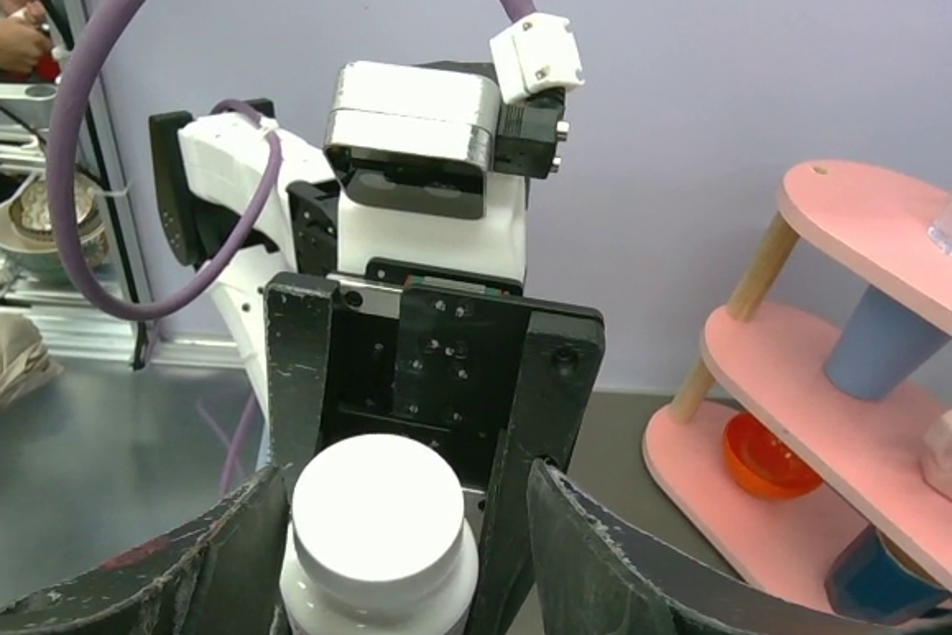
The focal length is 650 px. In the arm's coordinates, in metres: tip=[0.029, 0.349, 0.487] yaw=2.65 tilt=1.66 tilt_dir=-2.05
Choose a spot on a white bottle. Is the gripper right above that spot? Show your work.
White bottle: pixel (380, 563)
Spot straight below the gripper: (409, 479)
Gap right in the picture: about -0.005 m
Gap up in the picture: about -0.022 m
Picture right, in the arm's axes = (cos(yaw), sin(yaw)) = (cos(2.65), sin(2.65)) = (-0.882, 0.472)
Picture up, in the arm's axes = (-sin(yaw), cos(yaw)) = (-0.472, -0.882)
Move = gap right * picture right + gap up * picture up = -0.005 * (-0.882, 0.472) + (-0.022) * (-0.472, -0.882) = (0.015, 0.017) m
Target = tip + move = (0.029, 0.349) + (0.015, 0.017) = (0.044, 0.366) m
Distance to move = sqrt(0.015^2 + 0.017^2) = 0.023 m
Lined up (within 0.02 m)? 0.023 >= 0.02, so no
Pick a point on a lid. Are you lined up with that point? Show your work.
Lid: pixel (377, 502)
Spot straight below the gripper: (409, 479)
Gap right in the picture: about -0.007 m
Gap up in the picture: about -0.008 m
Picture right, in the arm's axes = (cos(yaw), sin(yaw)) = (cos(2.65), sin(2.65)) = (-0.882, 0.472)
Picture up, in the arm's axes = (-sin(yaw), cos(yaw)) = (-0.472, -0.882)
Move = gap right * picture right + gap up * picture up = -0.007 * (-0.882, 0.472) + (-0.008) * (-0.472, -0.882) = (0.010, 0.004) m
Target = tip + move = (0.029, 0.349) + (0.010, 0.004) = (0.039, 0.353) m
Distance to move = sqrt(0.010^2 + 0.004^2) = 0.011 m
Lined up (within 0.02 m)? 0.011 < 0.02, so yes
